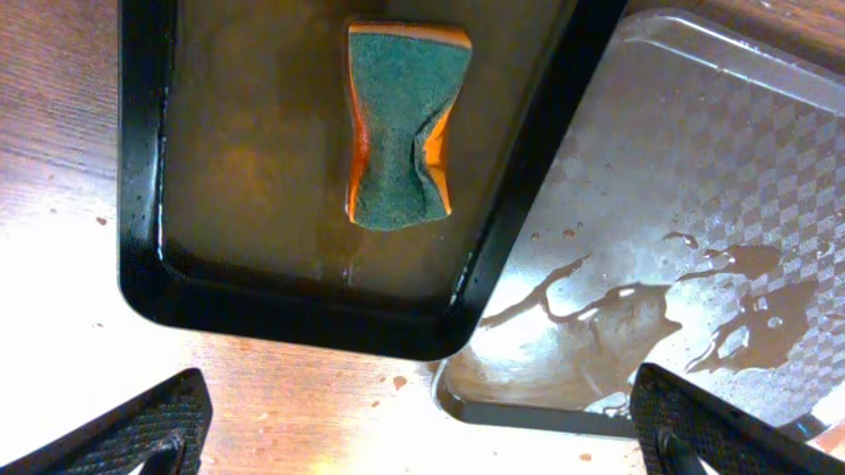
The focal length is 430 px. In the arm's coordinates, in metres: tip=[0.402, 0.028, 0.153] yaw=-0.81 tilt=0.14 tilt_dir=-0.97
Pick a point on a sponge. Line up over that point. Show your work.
Sponge: pixel (409, 58)
Spot straight below the gripper: (387, 186)
Gap right in the image ~ 0.011 m
Gap up in the image ~ 0.058 m
Image right, in the arm's axes = (cos(yaw), sin(yaw)) = (cos(-0.81), sin(-0.81)) = (0.689, -0.724)
Image up, in the arm's axes = (-sin(yaw), cos(yaw)) = (0.724, 0.689)
Move = gap right * image right + gap up * image up = 0.011 * (0.689, -0.724) + 0.058 * (0.724, 0.689) = (0.050, 0.032) m
Target = tip + move = (0.402, 0.028) + (0.050, 0.032) = (0.452, 0.060) m
Length of the move = sqrt(0.050**2 + 0.032**2) = 0.059 m
Already lined up (within 0.02 m)? 0.059 >= 0.02, so no
